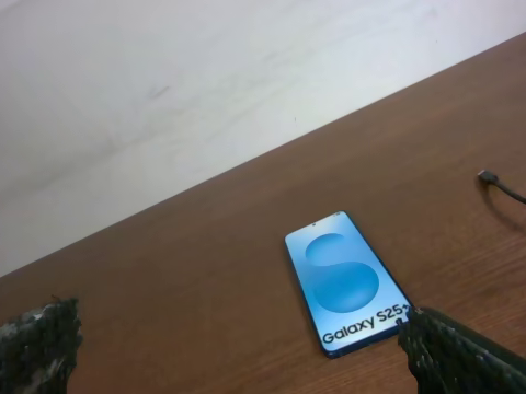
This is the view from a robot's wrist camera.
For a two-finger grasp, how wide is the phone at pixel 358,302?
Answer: About 74 millimetres.
